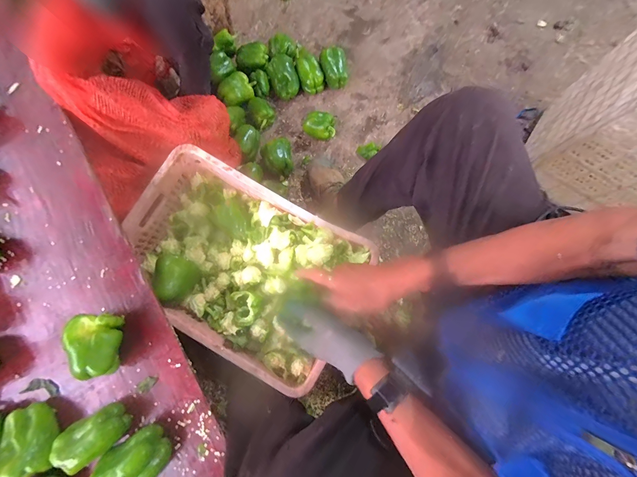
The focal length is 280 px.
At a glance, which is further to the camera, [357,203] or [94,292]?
[357,203]

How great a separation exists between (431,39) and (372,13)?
0.812ft

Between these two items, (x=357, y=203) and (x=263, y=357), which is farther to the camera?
(x=357, y=203)

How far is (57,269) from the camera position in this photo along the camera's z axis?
52.4 centimetres

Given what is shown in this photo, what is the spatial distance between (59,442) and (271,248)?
0.440m

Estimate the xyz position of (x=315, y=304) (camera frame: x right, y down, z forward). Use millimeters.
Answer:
(-5, 106, 455)

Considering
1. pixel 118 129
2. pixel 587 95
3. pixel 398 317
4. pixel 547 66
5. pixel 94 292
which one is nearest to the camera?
pixel 398 317

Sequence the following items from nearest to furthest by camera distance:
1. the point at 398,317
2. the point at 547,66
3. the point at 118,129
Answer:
1. the point at 398,317
2. the point at 118,129
3. the point at 547,66

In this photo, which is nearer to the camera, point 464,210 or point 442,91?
point 464,210

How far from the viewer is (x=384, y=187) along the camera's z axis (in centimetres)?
62.1

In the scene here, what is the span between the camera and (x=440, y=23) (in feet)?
3.568

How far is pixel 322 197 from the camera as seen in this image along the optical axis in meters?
0.900

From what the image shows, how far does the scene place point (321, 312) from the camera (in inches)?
17.74

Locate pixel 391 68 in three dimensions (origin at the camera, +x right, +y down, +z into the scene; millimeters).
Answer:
(266, -618, 1033)

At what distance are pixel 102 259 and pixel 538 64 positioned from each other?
1.463m

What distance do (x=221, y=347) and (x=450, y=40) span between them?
50.35 inches

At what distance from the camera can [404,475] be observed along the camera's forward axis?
0.365m

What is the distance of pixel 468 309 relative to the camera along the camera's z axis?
1.437ft

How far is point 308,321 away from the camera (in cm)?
44.9

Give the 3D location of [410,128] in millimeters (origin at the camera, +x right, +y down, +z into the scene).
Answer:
(169, -202, 524)

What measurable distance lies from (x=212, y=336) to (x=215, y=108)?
58.7cm

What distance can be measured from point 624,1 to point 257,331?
1758 millimetres

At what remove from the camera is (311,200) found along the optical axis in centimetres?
93.5
